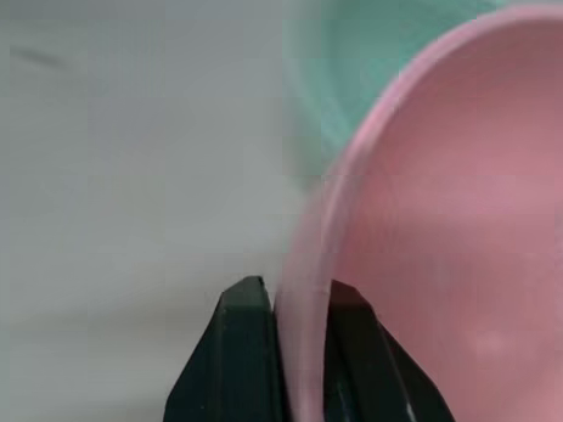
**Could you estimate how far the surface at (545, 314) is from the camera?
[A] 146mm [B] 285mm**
A

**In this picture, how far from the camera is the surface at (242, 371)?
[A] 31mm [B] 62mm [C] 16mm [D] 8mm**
B

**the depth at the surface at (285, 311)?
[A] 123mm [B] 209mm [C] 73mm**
C

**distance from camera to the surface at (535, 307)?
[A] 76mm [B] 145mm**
B

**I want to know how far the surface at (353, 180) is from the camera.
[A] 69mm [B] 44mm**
A

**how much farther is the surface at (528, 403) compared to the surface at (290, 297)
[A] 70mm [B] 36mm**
A

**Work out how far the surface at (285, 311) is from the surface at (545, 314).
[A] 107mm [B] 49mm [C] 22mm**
A

